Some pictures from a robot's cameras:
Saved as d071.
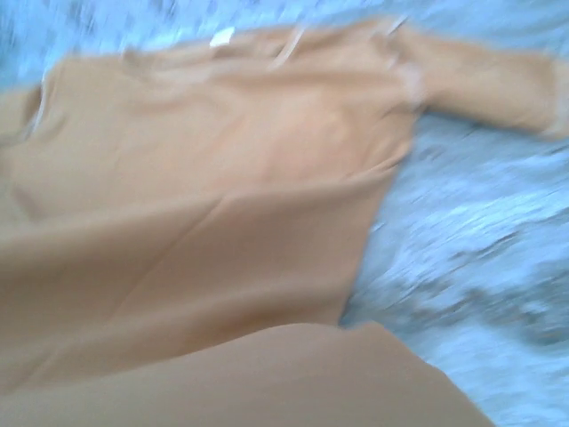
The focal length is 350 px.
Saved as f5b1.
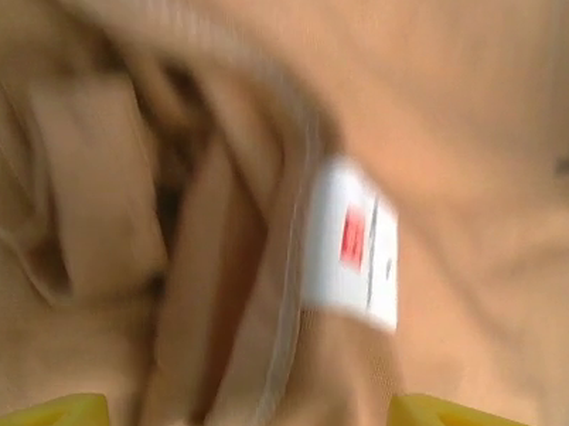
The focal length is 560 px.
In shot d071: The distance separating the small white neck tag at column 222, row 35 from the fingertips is 17.4 inches.
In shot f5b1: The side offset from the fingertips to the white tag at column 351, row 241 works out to 0.8 inches right.
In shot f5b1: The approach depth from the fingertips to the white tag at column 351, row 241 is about 1.0 inches.
